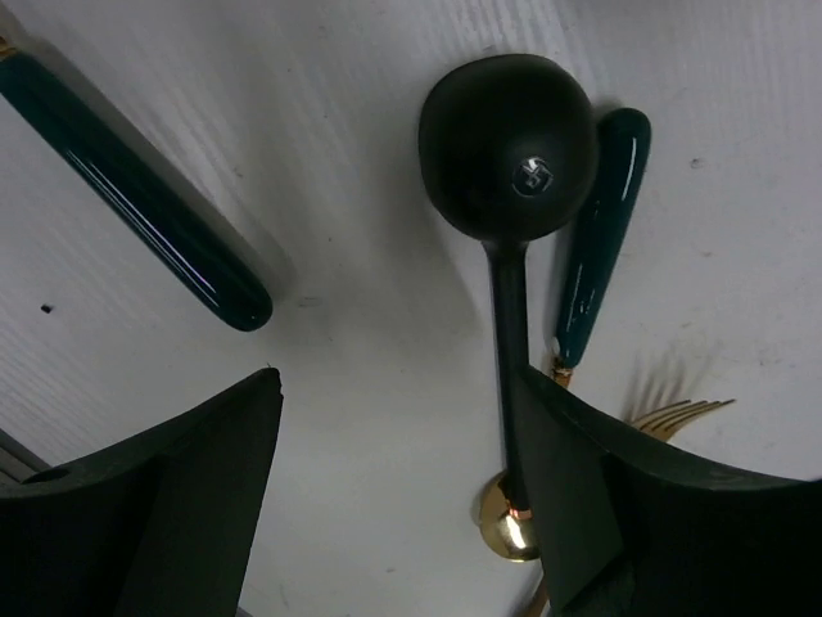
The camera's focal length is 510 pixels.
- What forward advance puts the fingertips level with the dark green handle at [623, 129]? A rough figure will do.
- 39 millimetres
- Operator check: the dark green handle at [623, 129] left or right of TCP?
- right
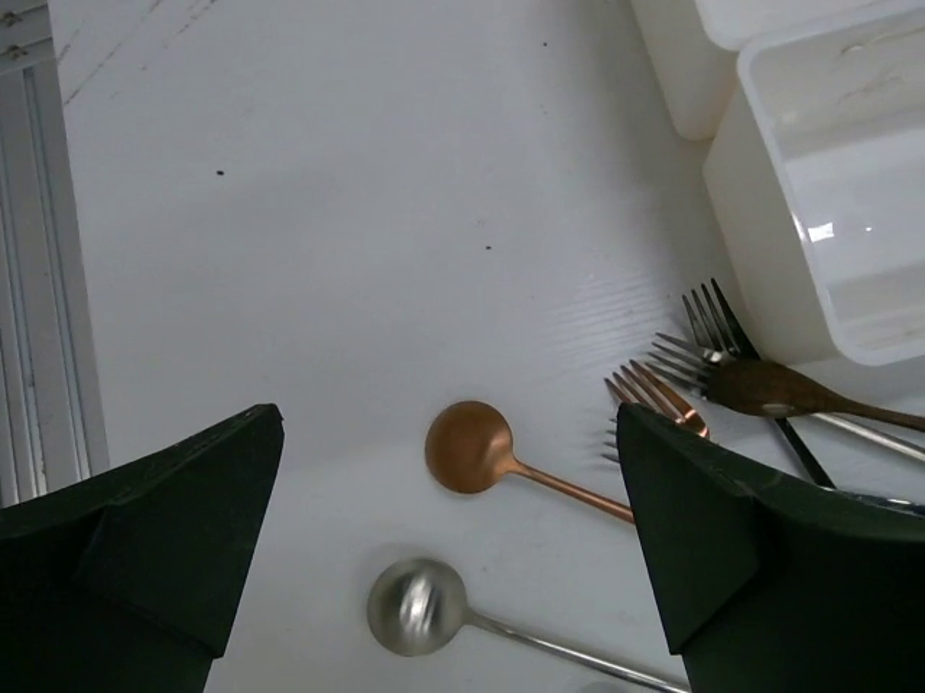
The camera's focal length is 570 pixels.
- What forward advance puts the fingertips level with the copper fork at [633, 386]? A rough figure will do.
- 94 millimetres
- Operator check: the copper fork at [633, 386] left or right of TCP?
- right
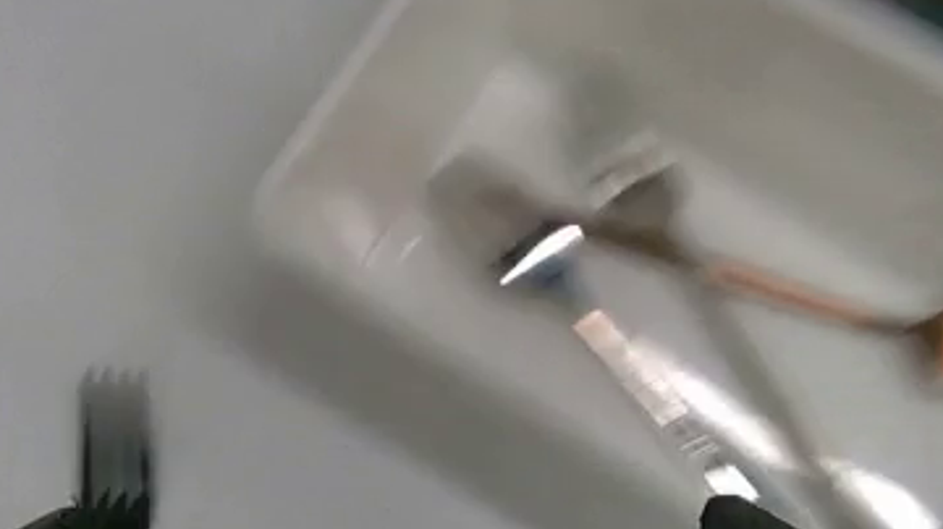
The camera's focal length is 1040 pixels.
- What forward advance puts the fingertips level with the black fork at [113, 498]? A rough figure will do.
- 124 millimetres
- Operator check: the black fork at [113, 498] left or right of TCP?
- left
